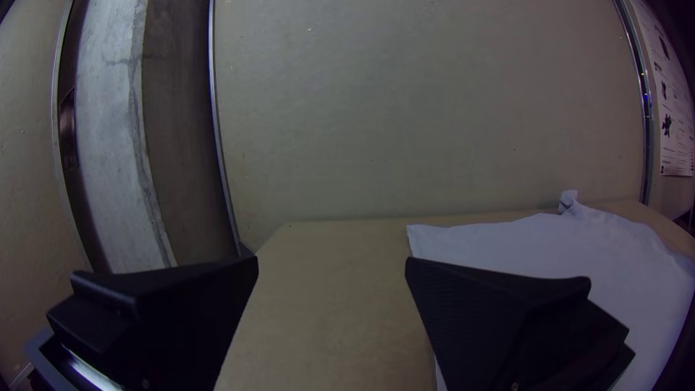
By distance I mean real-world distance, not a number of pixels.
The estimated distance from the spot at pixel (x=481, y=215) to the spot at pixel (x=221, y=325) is 23 inches.
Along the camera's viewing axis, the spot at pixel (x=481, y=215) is 20 inches out.
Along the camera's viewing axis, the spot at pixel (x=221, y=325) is 3 inches out.
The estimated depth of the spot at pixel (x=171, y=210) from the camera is 19 inches.
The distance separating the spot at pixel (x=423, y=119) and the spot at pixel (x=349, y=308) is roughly 17 inches.
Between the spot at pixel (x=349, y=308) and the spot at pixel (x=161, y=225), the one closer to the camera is the spot at pixel (x=349, y=308).
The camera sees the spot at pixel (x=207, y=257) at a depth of 24 inches.
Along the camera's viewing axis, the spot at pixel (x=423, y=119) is 20 inches out.
